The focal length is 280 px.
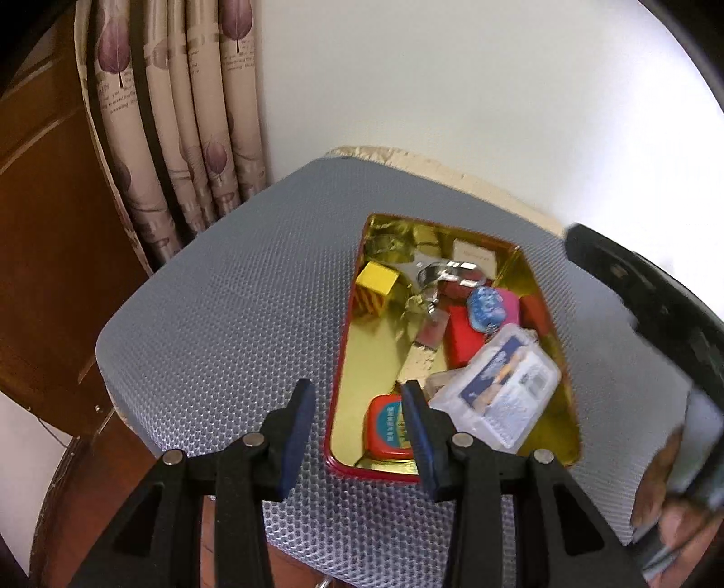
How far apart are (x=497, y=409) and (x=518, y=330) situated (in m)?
0.060

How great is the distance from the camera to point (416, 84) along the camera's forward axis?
1.251 feet

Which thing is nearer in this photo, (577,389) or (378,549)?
(378,549)

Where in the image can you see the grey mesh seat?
(226, 316)

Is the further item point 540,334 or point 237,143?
point 237,143

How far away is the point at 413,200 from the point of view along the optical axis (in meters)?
0.402

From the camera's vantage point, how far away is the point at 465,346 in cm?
21.9

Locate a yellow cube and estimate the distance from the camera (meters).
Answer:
(378,282), 0.234 meters

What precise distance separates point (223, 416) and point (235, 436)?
19 millimetres

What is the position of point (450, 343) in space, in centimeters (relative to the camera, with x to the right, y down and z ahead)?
(7.9, 2.7, 22.6)

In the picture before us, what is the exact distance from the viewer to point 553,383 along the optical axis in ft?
0.476

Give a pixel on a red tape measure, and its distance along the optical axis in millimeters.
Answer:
(385, 425), 165 millimeters

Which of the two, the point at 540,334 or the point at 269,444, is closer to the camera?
the point at 269,444

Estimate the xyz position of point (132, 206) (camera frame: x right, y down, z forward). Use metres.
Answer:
(-0.468, -0.220, 0.406)

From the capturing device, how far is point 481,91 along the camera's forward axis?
1.106 ft

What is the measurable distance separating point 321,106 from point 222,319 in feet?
1.743

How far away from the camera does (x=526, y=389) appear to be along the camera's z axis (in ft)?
0.468

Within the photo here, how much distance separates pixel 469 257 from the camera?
0.820 ft

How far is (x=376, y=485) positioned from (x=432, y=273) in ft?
0.589

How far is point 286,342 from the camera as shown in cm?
23.0
